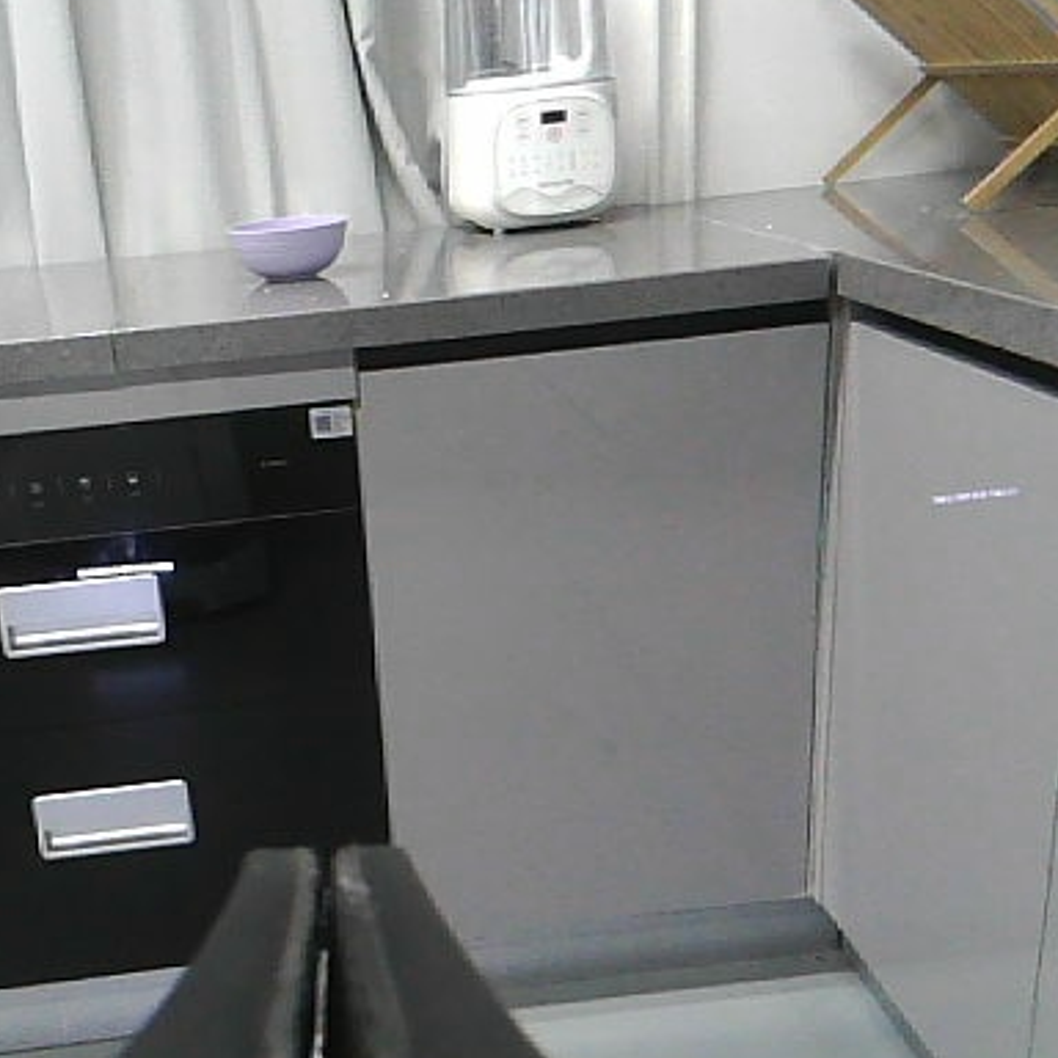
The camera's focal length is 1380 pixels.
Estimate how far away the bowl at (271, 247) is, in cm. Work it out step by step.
Physical size ≈ 11.2 cm
Endpoints: (235, 247), (340, 247)
Apparent size = 340 - 235 = 105 px
Distance from the camera = focal length · physical size / apparent size = 1380 · 11.2 / 105 = 147.2 cm
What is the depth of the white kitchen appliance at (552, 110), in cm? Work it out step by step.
Physical size ≈ 20.4 cm
Endpoints: (447, 110), (613, 110)
Apparent size = 613 - 447 = 166 px
Distance from the camera = focal length · physical size / apparent size = 1380 · 20.4 / 166 = 169.6 cm
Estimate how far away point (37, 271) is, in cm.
180.4
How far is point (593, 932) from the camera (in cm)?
160.1
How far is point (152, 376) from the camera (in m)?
1.317
